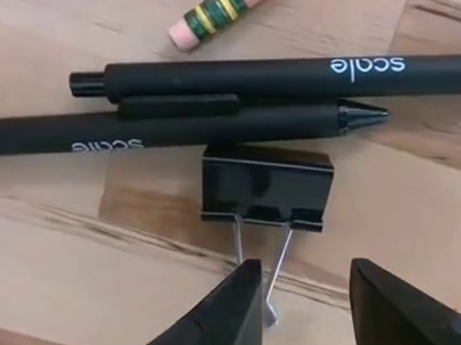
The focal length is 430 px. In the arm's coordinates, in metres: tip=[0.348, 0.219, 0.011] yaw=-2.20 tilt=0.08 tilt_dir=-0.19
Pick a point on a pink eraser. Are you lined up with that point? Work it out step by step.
Pink eraser: at (181, 35)
Going straight down, the gripper lands at: (309, 247)
Error right in the picture ≈ -0.033 m
Error up in the picture ≈ 0.057 m
Picture right, in the arm's axes = (cos(yaw), sin(yaw)) = (cos(-2.20), sin(-2.20)) = (-0.589, -0.808)
Picture up, in the arm's axes = (-sin(yaw), cos(yaw)) = (0.808, -0.589)
Move = error right × picture right + error up × picture up = -0.033 × (-0.589, -0.808) + 0.057 × (0.808, -0.589) = (0.065, -0.007) m
Goal = tip + move = (0.348, 0.219) + (0.065, -0.007) = (0.413, 0.212) m
Distance to move = √(0.065² + (-0.007)²) = 0.065 m
Lined up (within 0.02 m)? 0.065 ≥ 0.02, so no
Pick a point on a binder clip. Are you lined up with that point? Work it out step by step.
Binder clip: at (265, 182)
Going straight down, the gripper lands at: (309, 247)
Error right in the picture ≈ -0.012 m
Error up in the picture ≈ 0.022 m
Picture right, in the arm's axes = (cos(yaw), sin(yaw)) = (cos(-2.20), sin(-2.20)) = (-0.589, -0.808)
Picture up, in the arm's axes = (-sin(yaw), cos(yaw)) = (0.808, -0.589)
Move = error right × picture right + error up × picture up = -0.012 × (-0.589, -0.808) + 0.022 × (0.808, -0.589) = (0.025, -0.003) m
Goal = tip + move = (0.348, 0.219) + (0.025, -0.003) = (0.373, 0.216) m
Distance to move = √(0.025² + (-0.003)²) = 0.025 m
Lined up (within 0.02 m)? 0.025 ≥ 0.02, so no
